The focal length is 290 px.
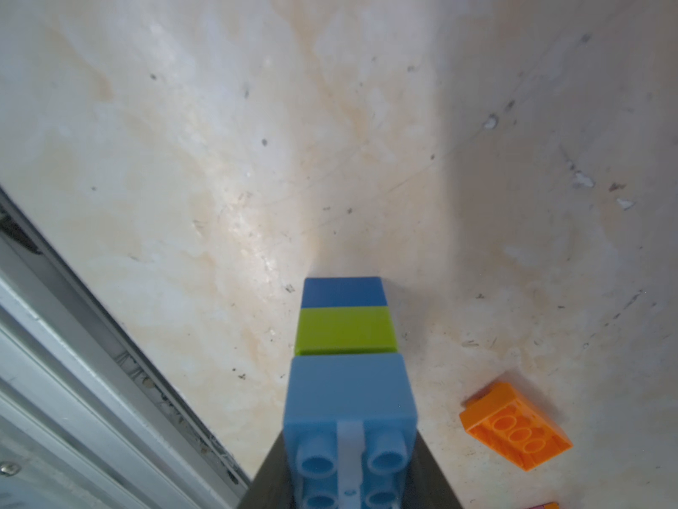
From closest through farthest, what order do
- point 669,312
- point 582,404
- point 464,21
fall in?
point 464,21 < point 669,312 < point 582,404

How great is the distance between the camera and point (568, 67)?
0.086m

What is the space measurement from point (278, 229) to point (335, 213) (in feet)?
0.072

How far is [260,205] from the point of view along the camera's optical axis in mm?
103

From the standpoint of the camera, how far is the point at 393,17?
81 millimetres

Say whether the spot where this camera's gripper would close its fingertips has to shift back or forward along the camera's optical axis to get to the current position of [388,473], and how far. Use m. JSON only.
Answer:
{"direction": "back", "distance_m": 0.027}

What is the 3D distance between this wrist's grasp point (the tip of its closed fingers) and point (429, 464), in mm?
29

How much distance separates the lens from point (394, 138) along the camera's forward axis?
0.094 metres

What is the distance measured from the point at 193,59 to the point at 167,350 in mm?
109

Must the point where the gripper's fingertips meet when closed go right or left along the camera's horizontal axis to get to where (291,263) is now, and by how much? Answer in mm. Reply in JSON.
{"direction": "left", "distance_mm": 23}

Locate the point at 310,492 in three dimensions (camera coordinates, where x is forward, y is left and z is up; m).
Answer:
(0.068, 0.007, -0.055)

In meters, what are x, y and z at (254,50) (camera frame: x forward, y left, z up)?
(0.084, 0.024, 0.053)

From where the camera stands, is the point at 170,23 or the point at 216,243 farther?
the point at 216,243

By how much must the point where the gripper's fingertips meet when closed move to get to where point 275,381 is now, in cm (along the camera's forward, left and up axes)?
(4.9, 3.7, -0.4)

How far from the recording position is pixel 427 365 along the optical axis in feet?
0.456

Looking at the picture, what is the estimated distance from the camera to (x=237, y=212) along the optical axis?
104 millimetres

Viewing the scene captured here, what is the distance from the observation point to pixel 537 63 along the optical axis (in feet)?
0.280

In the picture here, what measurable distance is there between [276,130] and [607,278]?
0.147 meters

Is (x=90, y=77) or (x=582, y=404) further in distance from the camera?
(x=582, y=404)

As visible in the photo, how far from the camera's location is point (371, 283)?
111mm

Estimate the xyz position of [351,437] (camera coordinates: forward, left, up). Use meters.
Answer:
(0.065, -0.003, -0.040)

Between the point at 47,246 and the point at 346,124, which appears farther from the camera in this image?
the point at 47,246

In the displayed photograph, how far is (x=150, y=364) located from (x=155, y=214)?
0.085m

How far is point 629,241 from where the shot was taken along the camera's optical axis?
0.365 feet

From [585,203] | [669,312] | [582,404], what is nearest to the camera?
[585,203]

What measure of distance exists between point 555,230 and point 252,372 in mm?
145

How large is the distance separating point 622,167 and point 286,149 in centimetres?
11.8
